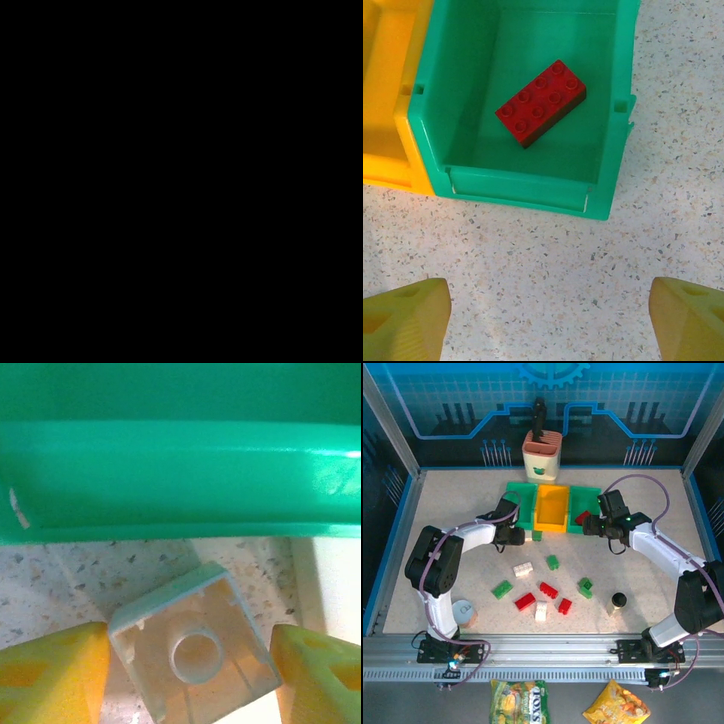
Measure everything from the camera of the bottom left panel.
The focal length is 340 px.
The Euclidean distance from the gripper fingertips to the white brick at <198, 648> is 0.015 metres.
